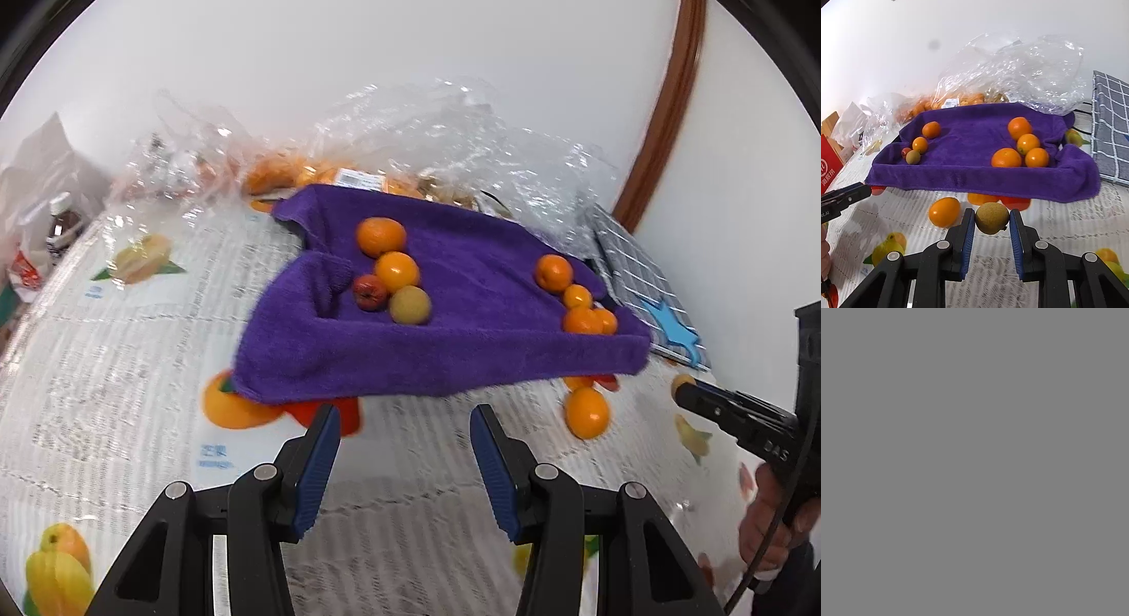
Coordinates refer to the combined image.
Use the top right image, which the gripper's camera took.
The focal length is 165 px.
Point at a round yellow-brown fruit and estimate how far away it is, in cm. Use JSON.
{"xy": [992, 218], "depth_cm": 11.1}
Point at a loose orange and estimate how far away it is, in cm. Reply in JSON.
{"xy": [944, 212], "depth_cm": 17.5}
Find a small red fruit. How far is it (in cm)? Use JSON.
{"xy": [906, 151], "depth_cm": 28.0}
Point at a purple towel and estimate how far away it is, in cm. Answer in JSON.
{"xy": [983, 176], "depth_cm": 19.7}
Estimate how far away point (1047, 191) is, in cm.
18.6
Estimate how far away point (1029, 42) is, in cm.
36.2
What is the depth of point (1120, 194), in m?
0.17
